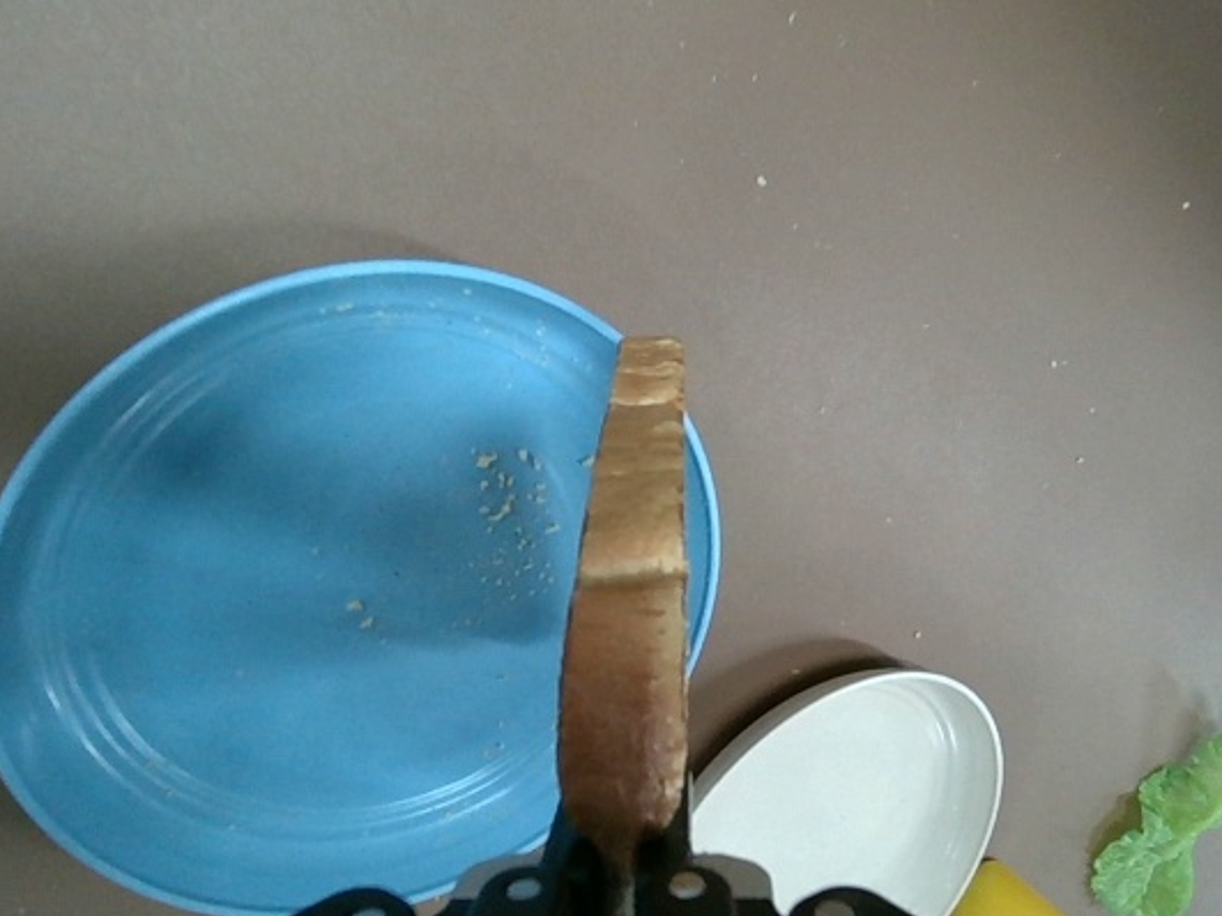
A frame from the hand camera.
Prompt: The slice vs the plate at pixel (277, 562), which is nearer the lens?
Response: The slice.

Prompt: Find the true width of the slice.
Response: About 16 mm.

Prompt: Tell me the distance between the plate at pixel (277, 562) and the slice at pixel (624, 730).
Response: About 166 mm.

